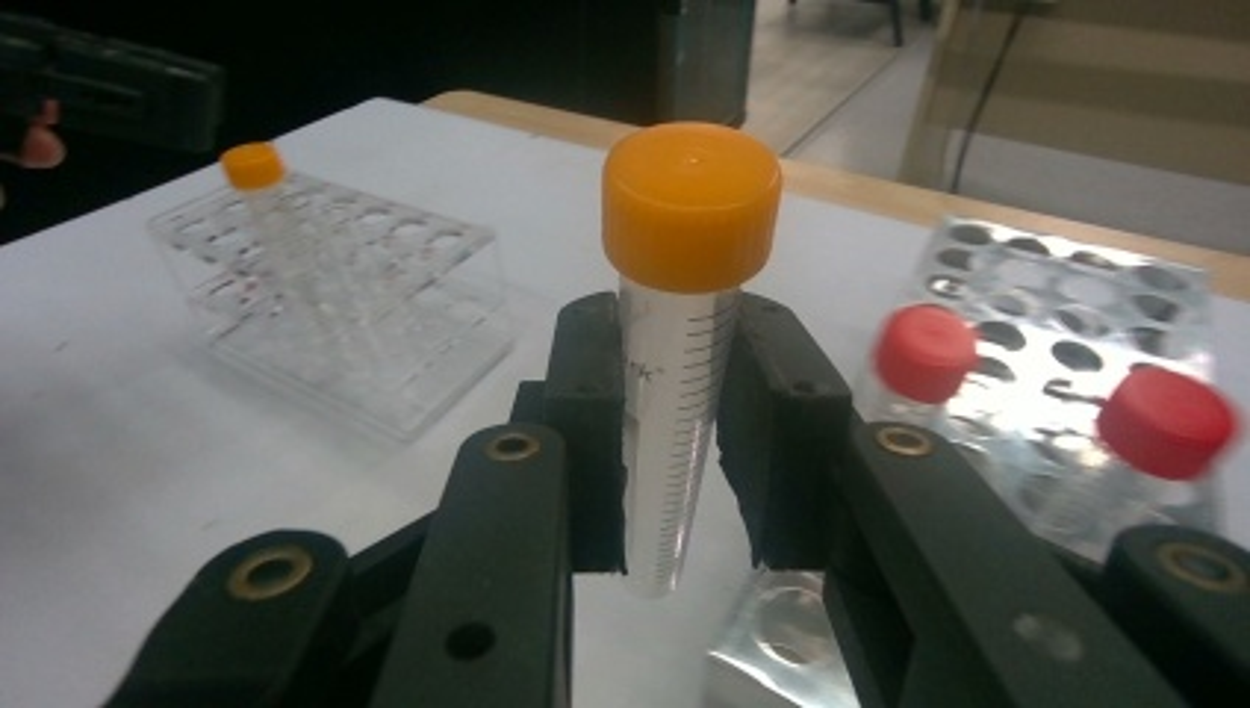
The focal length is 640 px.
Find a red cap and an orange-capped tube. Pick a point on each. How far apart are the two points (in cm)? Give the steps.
Red cap: at (1165, 417), depth: about 11.7 cm
Orange-capped tube: at (691, 172), depth: about 6.4 cm
Gap in the image plane: about 9.8 cm
Depth gap = 11.7 - 6.4 = 5.3 cm
Straight-line distance = sqrt(gap in the image plane^2 + depth gap^2) = sqrt(9.8^2 + 5.3^2) = 11.1 cm
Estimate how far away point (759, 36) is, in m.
3.228
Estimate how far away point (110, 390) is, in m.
0.327
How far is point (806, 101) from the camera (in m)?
2.530
